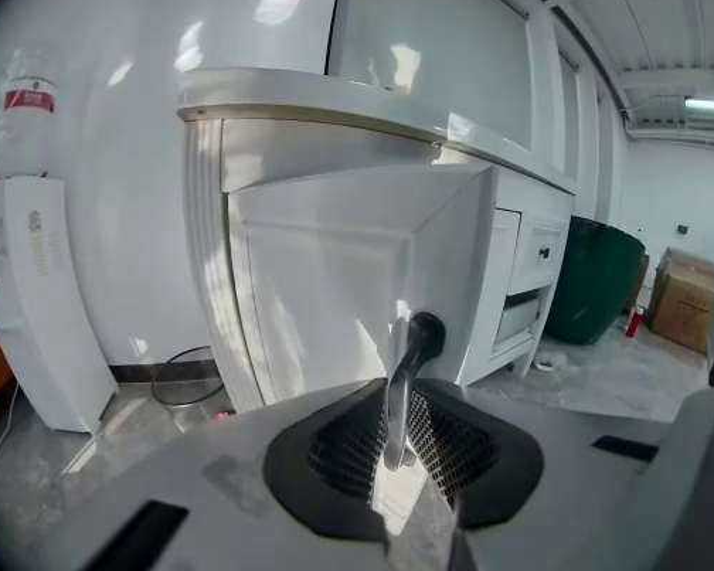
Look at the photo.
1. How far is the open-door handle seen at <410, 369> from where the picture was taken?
~9.8cm
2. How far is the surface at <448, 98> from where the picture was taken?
~83.6cm
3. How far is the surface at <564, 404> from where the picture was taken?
~52.0cm
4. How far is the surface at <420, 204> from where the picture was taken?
~9.1cm
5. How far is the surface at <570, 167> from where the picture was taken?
~127.1cm
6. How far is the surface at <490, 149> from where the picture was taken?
~29.9cm
